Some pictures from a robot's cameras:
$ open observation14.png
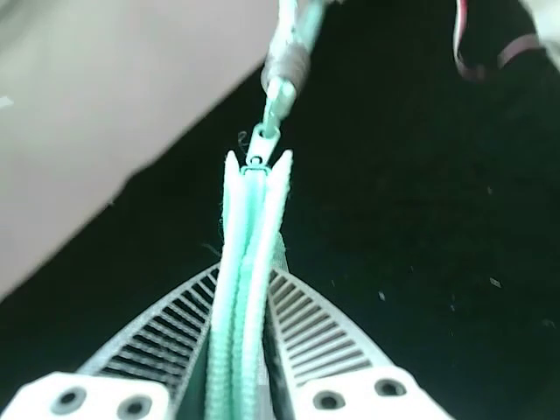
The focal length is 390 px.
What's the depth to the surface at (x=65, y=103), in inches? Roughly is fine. Approx. 20 inches
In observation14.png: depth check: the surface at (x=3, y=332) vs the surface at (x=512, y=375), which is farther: The surface at (x=3, y=332)
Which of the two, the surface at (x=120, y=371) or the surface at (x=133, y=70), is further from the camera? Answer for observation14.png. The surface at (x=133, y=70)
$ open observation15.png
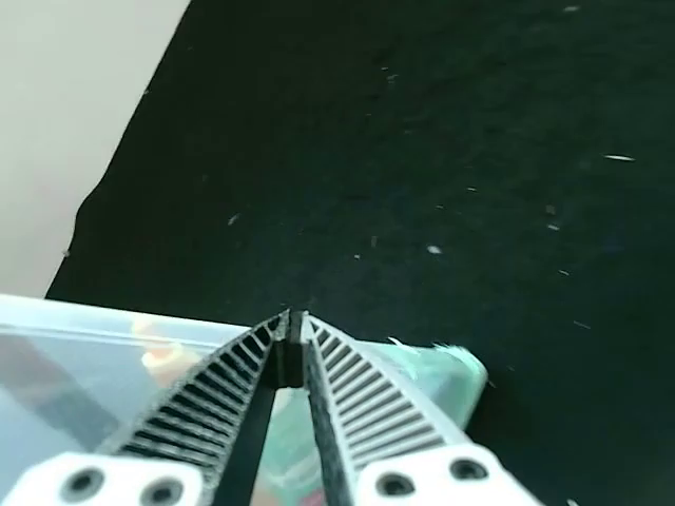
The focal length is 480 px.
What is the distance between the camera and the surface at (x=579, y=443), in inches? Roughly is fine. Approx. 8 inches
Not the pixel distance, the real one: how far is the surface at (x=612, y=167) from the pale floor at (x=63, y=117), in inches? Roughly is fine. Approx. 19 inches
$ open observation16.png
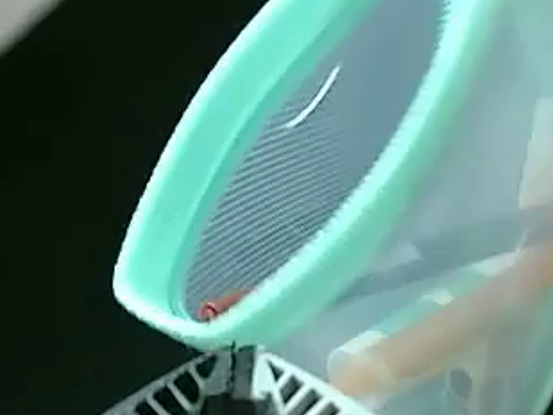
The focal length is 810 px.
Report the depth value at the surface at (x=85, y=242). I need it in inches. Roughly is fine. Approx. 18 inches
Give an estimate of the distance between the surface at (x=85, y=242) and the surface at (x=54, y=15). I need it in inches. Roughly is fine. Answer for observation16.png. Approx. 7 inches
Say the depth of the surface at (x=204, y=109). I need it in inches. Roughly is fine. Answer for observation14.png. Approx. 24 inches
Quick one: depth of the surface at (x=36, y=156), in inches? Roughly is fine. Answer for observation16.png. Approx. 20 inches
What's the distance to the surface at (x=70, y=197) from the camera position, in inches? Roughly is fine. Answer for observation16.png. Approx. 19 inches
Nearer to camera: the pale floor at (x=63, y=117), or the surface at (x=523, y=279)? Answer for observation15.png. The surface at (x=523, y=279)
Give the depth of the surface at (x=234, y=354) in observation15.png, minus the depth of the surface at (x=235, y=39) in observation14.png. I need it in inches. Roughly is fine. -17 inches
